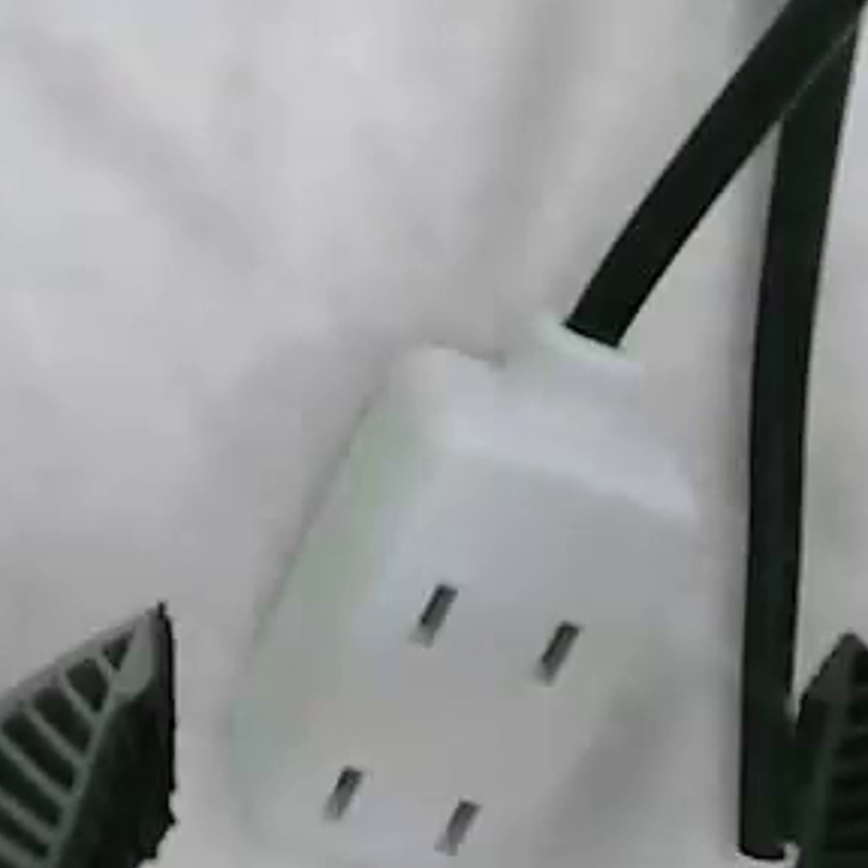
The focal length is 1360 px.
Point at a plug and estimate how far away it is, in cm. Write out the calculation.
Location: (489, 568)
Opposite edges: (308, 525), (629, 686)
Size in the image = sqrt((629 - 308)**2 + (686 - 525)**2) = 359 px
Physical size ~ 3.9 cm
Distance from the camera = focal length * physical size / size in the image = 1360 * 3.9 / 359 = 14.8 cm
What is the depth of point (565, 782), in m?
0.15
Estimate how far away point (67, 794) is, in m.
0.10
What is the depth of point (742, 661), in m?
0.15
